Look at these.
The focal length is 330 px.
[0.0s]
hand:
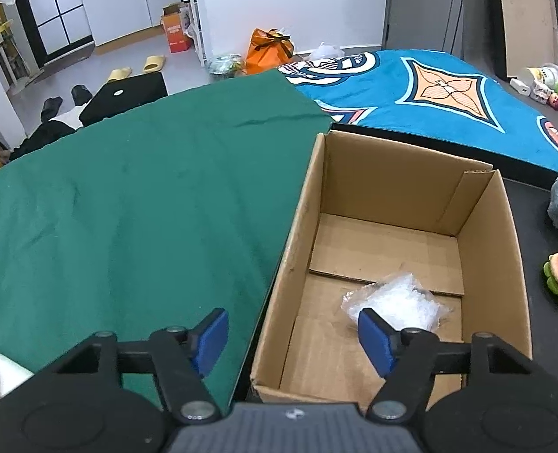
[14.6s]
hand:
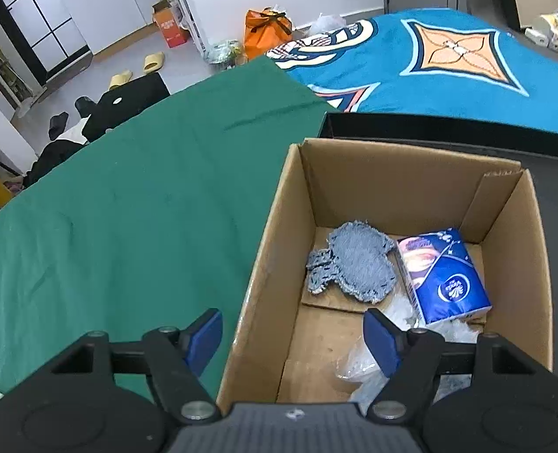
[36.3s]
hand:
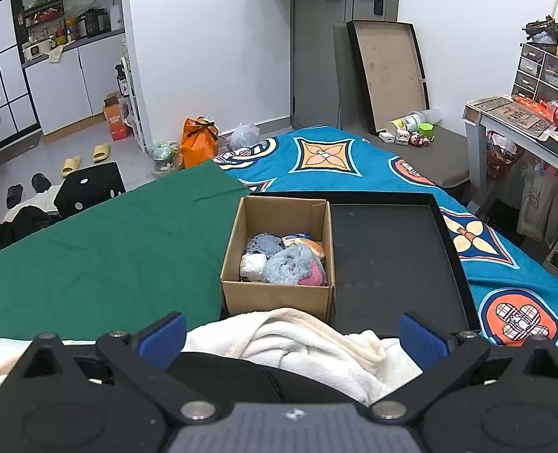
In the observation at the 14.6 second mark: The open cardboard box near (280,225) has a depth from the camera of 0.17m.
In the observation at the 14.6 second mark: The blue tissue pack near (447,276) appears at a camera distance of 0.19m.
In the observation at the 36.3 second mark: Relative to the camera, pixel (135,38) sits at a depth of 1.26m.
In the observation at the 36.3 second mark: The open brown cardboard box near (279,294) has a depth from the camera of 0.41m.
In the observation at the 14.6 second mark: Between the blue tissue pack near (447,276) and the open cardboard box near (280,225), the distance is 0.11m.
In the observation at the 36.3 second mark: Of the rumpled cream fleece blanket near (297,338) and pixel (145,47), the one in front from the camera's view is the rumpled cream fleece blanket near (297,338).
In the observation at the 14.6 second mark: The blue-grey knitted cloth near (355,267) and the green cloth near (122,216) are 0.28m apart.
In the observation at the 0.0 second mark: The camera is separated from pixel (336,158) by 0.26m.
